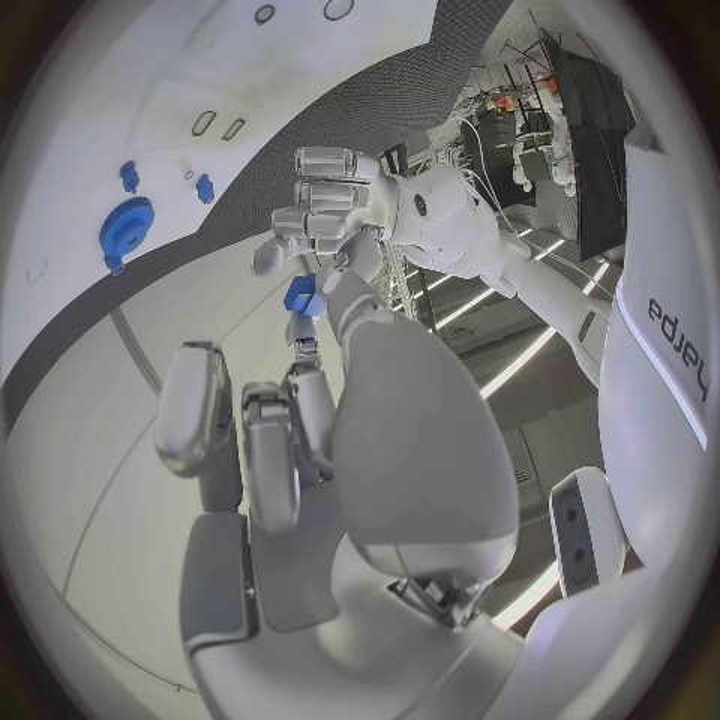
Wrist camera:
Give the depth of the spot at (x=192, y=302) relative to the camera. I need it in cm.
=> 82.4 cm.
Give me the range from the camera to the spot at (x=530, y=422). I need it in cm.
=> 200.9 cm.
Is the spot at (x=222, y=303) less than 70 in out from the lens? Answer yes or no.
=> Yes.
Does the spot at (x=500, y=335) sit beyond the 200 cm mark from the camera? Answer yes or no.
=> Yes.
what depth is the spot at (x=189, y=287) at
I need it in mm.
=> 807 mm.
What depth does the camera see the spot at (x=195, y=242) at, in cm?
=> 29.6 cm.
